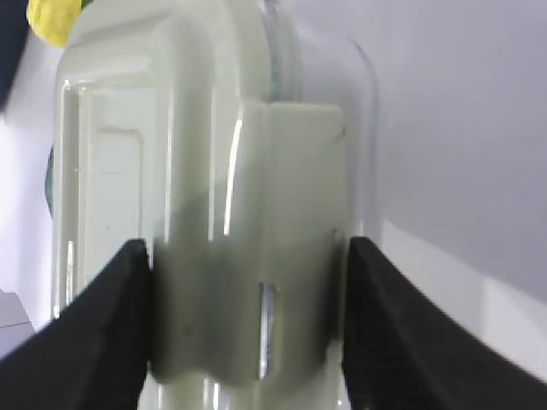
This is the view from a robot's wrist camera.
How far does the surface at [477, 226] lie from the point of view of this shot?
about 12.8 centimetres

Quick one: depth of the surface at [441, 177]?
about 13.4 centimetres

Depth to the surface at [147, 265], please.
about 10.7 centimetres

In terms of distance from the camera, does the surface at [35, 93] exceed the surface at [276, 199]? (Y/N)
Y

The surface at [512, 327] or the surface at [190, 244], farther from camera?
the surface at [512, 327]

